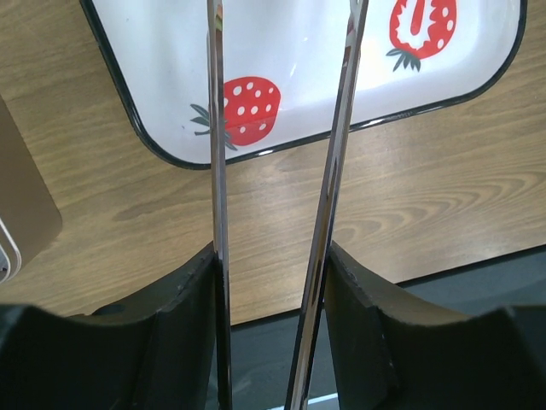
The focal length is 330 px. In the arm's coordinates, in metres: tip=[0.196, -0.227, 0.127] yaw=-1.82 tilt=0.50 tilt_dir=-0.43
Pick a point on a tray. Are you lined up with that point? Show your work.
Tray: pixel (435, 53)
Spot straight below the gripper: (258, 172)
Gap right in the picture ~ 0.126 m
Gap up in the picture ~ 0.086 m
Picture right, in the arm's axes = (cos(yaw), sin(yaw)) = (cos(-1.82), sin(-1.82)) = (-0.247, -0.969)
Picture up, in the arm's axes = (-sin(yaw), cos(yaw)) = (0.969, -0.247)
Move = gap right * picture right + gap up * picture up = 0.126 * (-0.247, -0.969) + 0.086 * (0.969, -0.247) = (0.052, -0.143) m
Target = tip + move = (0.196, -0.227) + (0.052, -0.143) = (0.248, -0.370) m
Length of the move = sqrt(0.052**2 + (-0.143)**2) = 0.152 m
Lined up (within 0.02 m)? 0.152 >= 0.02, so no
